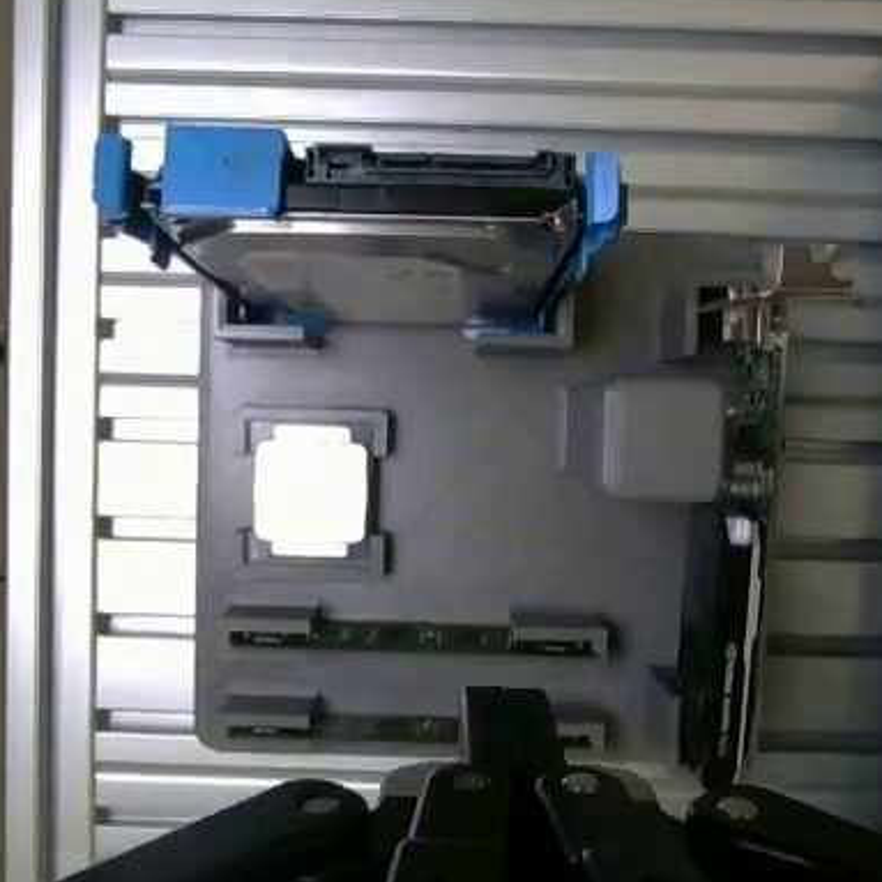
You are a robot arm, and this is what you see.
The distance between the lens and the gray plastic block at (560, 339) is 31.1 cm.
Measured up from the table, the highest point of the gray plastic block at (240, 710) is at 3.1 cm.
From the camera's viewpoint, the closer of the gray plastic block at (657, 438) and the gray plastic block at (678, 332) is the gray plastic block at (657, 438).
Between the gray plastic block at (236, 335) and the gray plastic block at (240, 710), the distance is 14.0 cm.
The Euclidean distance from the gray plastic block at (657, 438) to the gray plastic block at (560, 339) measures 10.5 cm.
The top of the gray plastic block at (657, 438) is 15.0 cm above the table.
